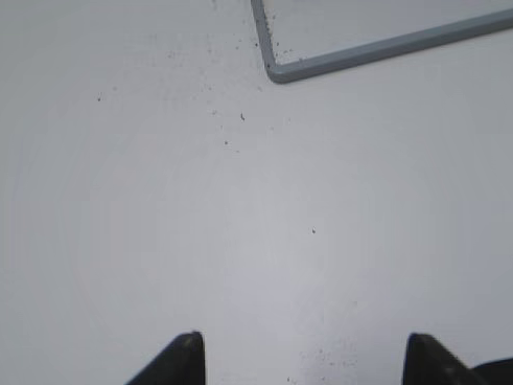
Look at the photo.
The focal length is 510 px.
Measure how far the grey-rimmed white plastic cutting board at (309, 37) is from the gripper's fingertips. 29.6 centimeters
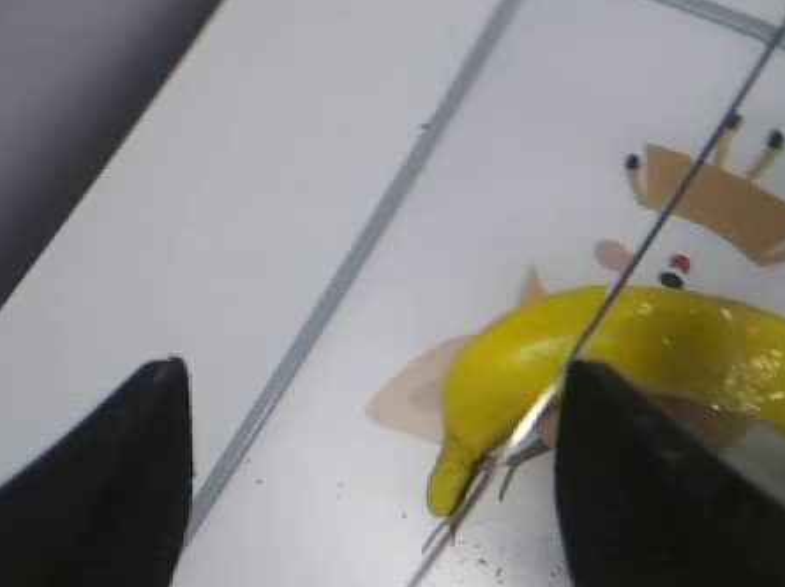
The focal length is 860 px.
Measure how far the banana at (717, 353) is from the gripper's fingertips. 18.7 centimeters
